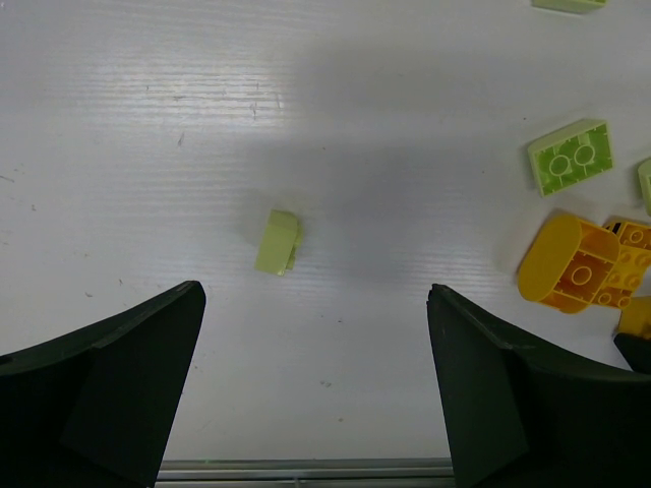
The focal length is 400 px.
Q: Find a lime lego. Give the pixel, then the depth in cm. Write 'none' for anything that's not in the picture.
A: column 277, row 243, 24.6 cm
